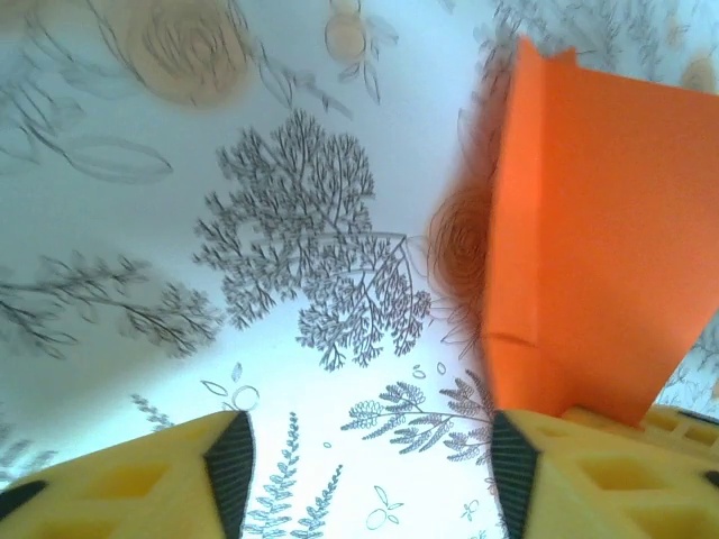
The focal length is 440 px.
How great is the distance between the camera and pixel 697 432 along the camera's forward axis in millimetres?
147

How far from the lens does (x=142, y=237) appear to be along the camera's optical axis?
100 mm

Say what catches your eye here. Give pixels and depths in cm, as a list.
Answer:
- orange plane (595,248): 14.4 cm

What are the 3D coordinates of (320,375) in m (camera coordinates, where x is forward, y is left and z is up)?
(0.133, 0.013, -0.032)

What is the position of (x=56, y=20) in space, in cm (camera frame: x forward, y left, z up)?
(8.6, 6.1, 4.9)

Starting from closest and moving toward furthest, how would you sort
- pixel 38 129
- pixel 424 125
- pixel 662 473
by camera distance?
pixel 662 473 < pixel 38 129 < pixel 424 125

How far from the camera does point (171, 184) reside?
0.333ft

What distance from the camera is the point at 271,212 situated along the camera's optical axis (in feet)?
0.380

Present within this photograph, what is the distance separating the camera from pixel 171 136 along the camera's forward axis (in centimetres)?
10.0

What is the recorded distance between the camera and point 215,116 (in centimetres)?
10.4

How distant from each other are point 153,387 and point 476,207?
0.381 ft

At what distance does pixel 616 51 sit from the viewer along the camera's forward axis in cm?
18.4

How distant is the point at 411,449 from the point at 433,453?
12 mm

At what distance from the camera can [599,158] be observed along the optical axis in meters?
0.141

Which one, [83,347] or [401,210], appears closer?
[83,347]

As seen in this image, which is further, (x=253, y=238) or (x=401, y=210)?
(x=401, y=210)

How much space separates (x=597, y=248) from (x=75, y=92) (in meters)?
0.150

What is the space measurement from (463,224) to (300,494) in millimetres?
104
